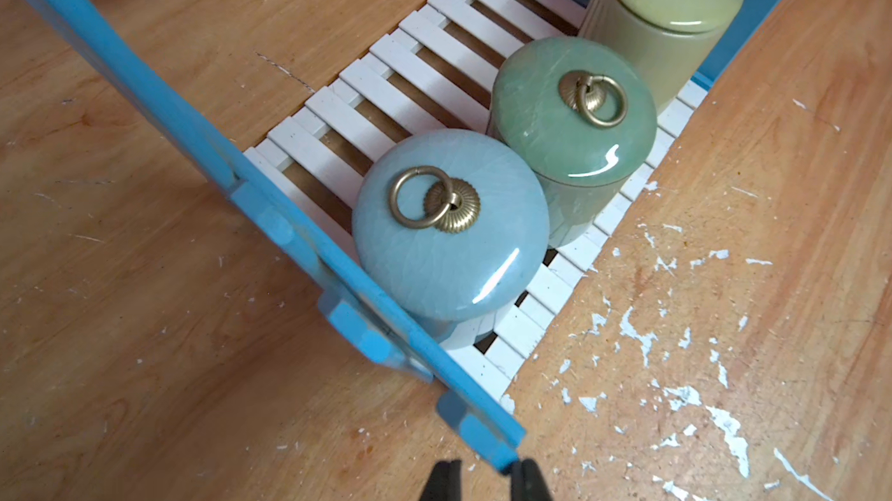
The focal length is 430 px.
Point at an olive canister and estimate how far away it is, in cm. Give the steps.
Position in the image: (575, 114)
Edge pixels: (531, 42), (613, 193)
Apparent size = sqrt((613 - 531)**2 + (193 - 42)**2) = 172 px
True size ~ 7.7 cm
Depth = focal length * true size / apparent size = 430 * 7.7 / 172 = 19.2 cm
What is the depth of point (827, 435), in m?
0.260
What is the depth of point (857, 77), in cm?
37.1
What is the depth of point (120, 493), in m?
0.217
